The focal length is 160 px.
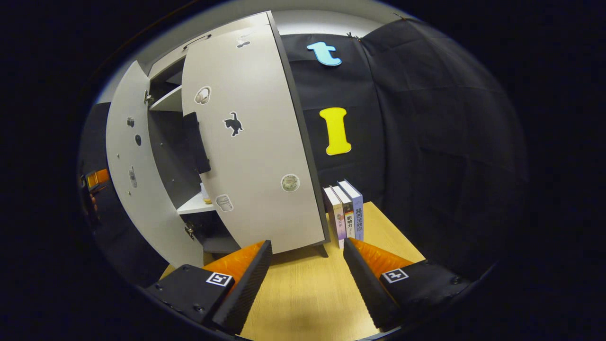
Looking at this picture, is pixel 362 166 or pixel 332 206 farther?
pixel 362 166

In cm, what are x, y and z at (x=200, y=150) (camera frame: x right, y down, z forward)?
(-20.0, -5.2, 24.2)

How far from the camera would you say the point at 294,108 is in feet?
0.999

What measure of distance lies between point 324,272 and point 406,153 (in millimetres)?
826

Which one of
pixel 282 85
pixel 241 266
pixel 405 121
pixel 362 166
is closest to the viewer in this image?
pixel 241 266

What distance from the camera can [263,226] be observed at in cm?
37.9

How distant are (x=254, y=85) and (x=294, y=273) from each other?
65.1 centimetres

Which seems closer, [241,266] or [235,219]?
[241,266]

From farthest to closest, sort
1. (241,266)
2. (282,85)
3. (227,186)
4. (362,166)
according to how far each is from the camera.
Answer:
(362,166) > (227,186) > (282,85) > (241,266)

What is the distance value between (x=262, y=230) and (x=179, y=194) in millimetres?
378

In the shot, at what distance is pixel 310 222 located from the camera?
0.401 metres

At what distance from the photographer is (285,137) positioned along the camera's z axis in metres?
0.319

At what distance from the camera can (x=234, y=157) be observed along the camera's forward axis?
308 mm

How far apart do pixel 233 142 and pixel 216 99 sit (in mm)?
129

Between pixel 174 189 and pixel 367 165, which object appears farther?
pixel 367 165

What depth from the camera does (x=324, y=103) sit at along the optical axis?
73.7 cm

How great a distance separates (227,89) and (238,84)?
1.16 inches

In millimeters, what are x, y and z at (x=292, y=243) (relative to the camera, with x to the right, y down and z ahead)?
(-33, 241, 418)

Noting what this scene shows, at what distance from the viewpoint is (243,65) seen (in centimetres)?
24.3

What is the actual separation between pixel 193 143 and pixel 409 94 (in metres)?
0.954

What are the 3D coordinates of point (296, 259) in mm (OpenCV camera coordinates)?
(-25, 375, 499)

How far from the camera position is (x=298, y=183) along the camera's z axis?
1.170ft

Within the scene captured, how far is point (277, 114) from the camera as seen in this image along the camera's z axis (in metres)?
0.299
